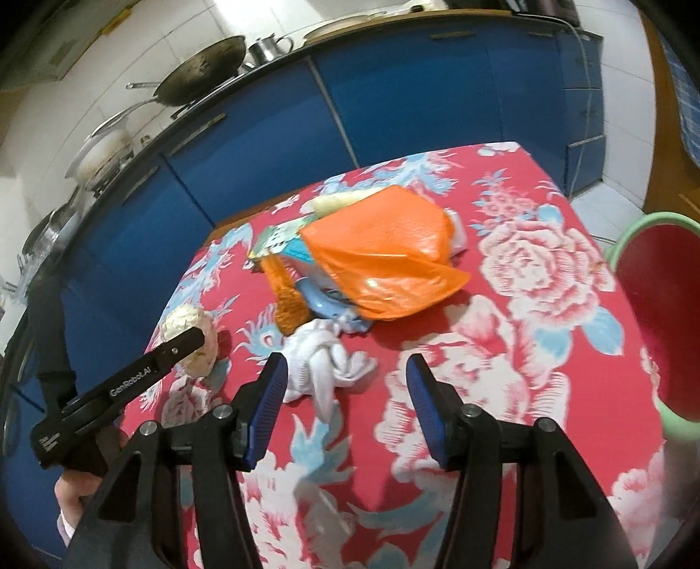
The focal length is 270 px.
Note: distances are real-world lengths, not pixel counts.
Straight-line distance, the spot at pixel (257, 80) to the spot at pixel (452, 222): 0.523 m.
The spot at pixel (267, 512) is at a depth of 0.133 m.
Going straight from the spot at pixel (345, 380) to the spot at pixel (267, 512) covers 0.116 m.
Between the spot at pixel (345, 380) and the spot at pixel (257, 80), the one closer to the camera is the spot at pixel (345, 380).
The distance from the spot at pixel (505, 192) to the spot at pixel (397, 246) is 0.176 m.
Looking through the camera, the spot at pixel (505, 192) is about 0.238 m away.
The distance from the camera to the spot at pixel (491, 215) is 0.226 m.
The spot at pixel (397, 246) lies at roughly 0.163 m from the camera.
